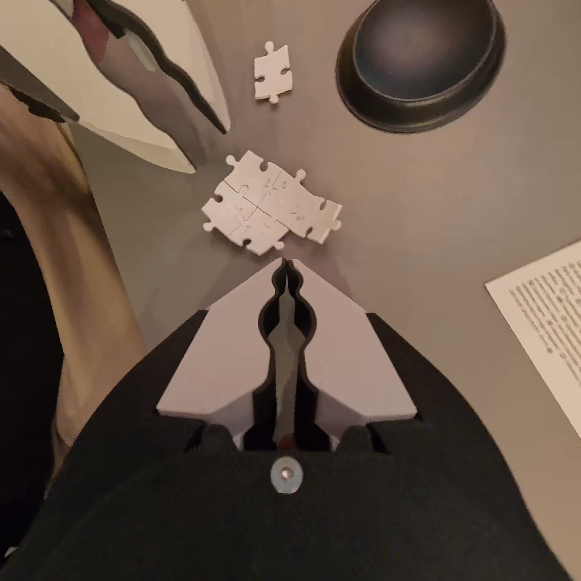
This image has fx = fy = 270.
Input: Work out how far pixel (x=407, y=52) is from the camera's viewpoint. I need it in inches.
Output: roughly 5.9 inches
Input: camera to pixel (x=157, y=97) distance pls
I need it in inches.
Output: roughly 7.9 inches
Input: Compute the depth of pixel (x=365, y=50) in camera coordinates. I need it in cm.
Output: roughly 15.6 centimeters
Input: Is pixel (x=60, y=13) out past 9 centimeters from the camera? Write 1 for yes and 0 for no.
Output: 1
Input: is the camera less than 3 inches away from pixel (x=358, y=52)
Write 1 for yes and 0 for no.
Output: 0
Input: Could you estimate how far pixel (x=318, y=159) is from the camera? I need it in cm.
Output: roughly 17.1 centimeters
